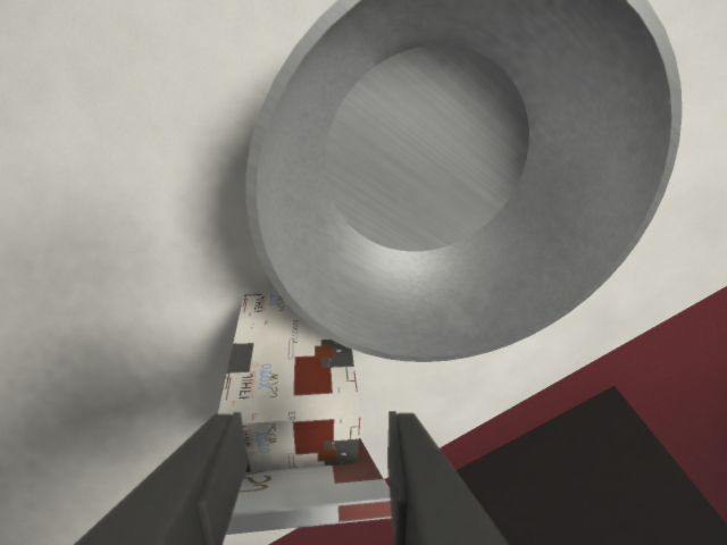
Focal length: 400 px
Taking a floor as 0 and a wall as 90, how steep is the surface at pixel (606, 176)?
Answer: 69 deg
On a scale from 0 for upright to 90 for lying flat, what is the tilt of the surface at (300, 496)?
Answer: 46 deg
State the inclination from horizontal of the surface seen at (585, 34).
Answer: 68 deg
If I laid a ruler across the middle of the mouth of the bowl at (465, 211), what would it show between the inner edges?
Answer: 131 mm
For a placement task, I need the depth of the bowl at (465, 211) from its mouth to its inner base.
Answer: 48 mm
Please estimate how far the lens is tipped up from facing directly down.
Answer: 34 deg
